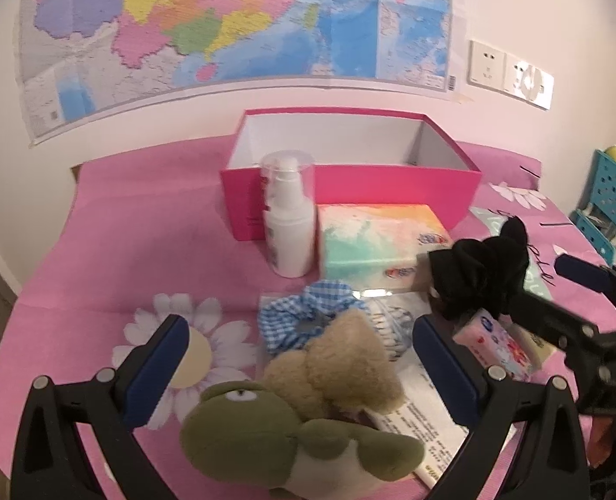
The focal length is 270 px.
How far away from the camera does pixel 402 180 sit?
248 mm

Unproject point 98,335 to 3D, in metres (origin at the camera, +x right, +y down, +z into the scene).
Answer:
(-0.204, 0.086, 0.194)

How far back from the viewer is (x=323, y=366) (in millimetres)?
138

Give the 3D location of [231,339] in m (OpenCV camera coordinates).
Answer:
(-0.064, 0.075, 0.209)

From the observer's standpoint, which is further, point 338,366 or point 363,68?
point 363,68

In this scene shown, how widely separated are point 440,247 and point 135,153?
50.4cm

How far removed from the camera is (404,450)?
0.095 metres

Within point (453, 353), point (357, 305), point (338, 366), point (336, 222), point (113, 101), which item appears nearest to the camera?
point (453, 353)

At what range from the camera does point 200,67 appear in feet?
1.073

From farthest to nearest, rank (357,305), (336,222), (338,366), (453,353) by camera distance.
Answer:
1. (336,222)
2. (357,305)
3. (338,366)
4. (453,353)

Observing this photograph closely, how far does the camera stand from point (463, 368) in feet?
0.226

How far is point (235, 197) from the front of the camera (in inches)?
10.03

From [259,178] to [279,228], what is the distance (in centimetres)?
5.6

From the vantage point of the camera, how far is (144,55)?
0.960ft

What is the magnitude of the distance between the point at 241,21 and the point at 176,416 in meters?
0.484

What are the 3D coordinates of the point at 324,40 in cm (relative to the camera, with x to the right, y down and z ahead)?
(2.8, -31.5, 31.3)

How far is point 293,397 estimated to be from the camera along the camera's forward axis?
13.9 centimetres

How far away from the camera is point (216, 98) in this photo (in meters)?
0.368

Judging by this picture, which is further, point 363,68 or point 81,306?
point 363,68

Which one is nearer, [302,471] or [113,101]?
[302,471]

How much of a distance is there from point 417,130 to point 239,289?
0.356 metres

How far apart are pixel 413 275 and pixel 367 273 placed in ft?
0.140

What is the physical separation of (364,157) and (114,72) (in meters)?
0.476
